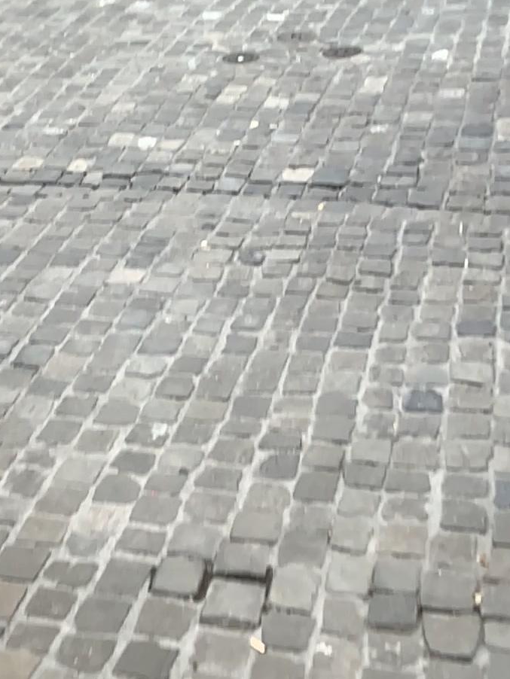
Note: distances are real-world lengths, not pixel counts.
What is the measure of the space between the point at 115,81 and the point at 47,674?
3186 mm

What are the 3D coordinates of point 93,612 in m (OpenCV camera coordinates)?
(-0.30, 0.50, 2.22)

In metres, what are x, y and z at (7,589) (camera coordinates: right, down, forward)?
(-0.47, 0.47, 2.27)

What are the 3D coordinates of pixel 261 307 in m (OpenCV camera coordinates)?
(0.02, -0.09, 3.20)

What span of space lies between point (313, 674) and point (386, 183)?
84.0 inches

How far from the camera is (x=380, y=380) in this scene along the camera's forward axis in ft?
9.35

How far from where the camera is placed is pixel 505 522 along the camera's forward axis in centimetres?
238

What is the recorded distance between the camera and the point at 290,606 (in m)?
2.21

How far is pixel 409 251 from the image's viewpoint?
3.46 metres

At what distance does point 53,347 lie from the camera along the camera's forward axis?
3.07 m

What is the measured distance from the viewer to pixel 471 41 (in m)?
4.90

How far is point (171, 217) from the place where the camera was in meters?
3.74

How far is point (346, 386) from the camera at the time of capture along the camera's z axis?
9.30 ft

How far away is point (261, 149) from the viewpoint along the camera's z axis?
13.7 feet
